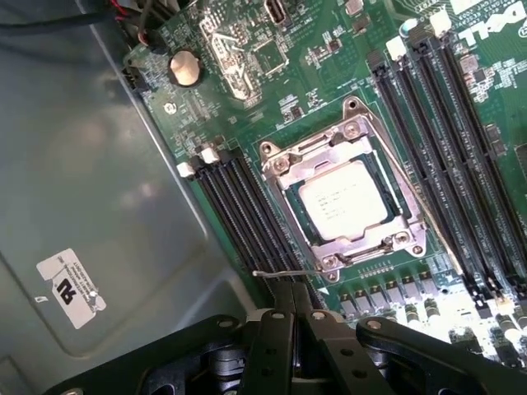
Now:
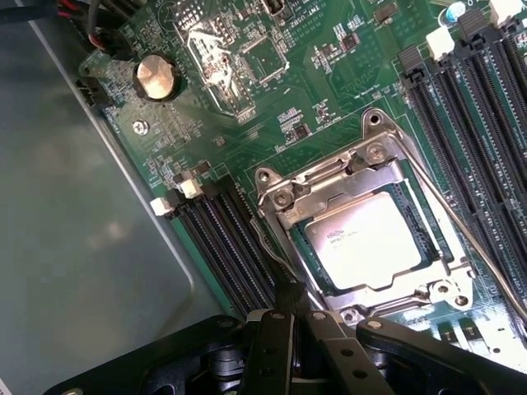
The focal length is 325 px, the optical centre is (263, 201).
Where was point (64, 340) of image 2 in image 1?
[118, 254]
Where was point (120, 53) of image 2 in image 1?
[158, 49]
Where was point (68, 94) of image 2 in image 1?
[115, 79]
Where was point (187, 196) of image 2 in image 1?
[206, 161]
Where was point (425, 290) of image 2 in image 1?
[389, 241]
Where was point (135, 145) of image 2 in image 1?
[165, 122]
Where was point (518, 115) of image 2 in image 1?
[457, 104]
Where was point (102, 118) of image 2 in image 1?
[140, 100]
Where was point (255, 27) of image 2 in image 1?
[264, 32]
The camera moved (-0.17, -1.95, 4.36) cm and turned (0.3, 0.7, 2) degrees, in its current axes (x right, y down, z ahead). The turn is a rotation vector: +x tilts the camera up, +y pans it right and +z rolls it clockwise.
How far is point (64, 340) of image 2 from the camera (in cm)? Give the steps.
In image 1: (118, 254)
Lens distortion: small
Corrected for the turn = (118, 254) rotated by (-0.3, -0.7, -2) degrees = (115, 261)
Disparity in y = 261 − 340 = -79 px
Pixels from centre = 261 − 201 = 60 px
Depth = (focal length × move down − pixels from centre × move ahead) ÷ disparity = (325 × (-1.95) − 60 × 4.36) ÷ (-79) = (-633.75 − 261.6) ÷ (-79) = -895.35 ÷ (-79) = 11.3 cm
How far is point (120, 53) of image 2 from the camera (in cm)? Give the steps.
In image 1: (158, 49)
Lens distortion: small
Corrected for the turn = (158, 49) rotated by (-0.3, -0.7, -2) degrees = (149, 54)
Disparity in x = 149 − 120 = 29 px
Pixels from centre = 149 − 263 = -114 px
Depth = (focal length × move right − pixels from centre × move ahead) ÷ disparity = (325 × (-0.17) − (-114) × 4.36) ÷ 29 = (-55.25 − (-497.04)) ÷ 29 = 441.79 ÷ 29 = 15.2 cm
